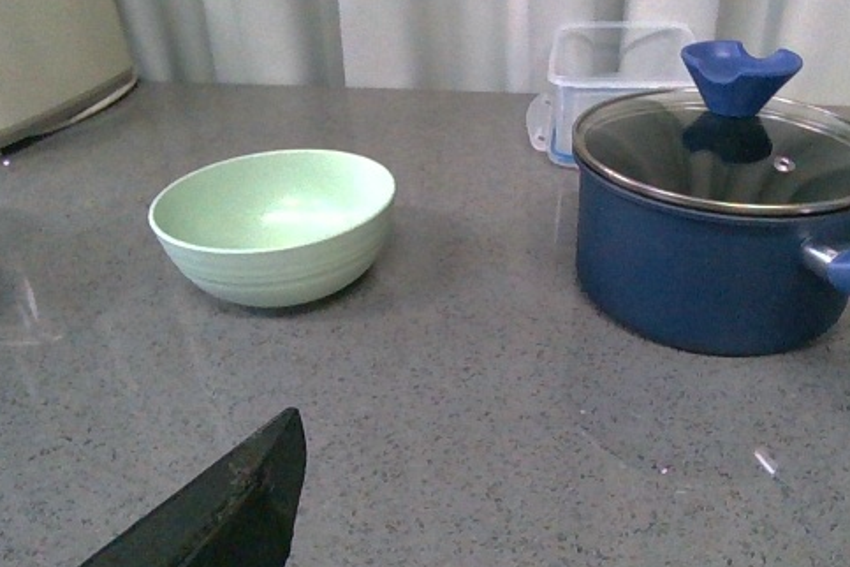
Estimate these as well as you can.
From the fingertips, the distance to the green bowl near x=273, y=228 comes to 397 millimetres.
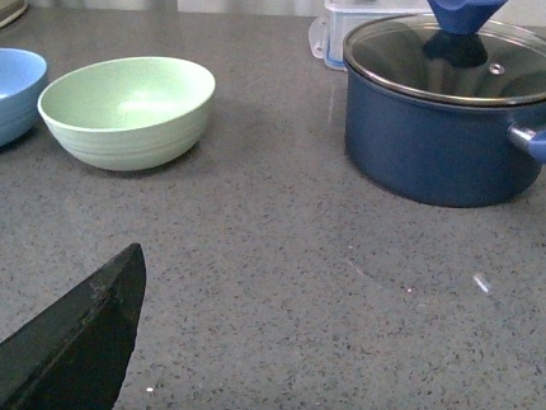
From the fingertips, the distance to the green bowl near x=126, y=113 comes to 399 millimetres.
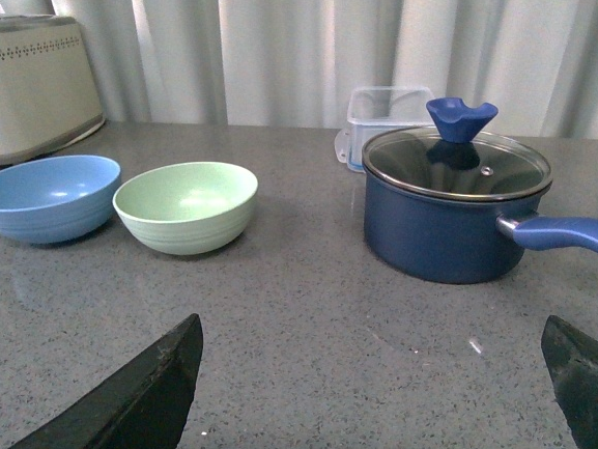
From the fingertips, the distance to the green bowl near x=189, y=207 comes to 398 millimetres.
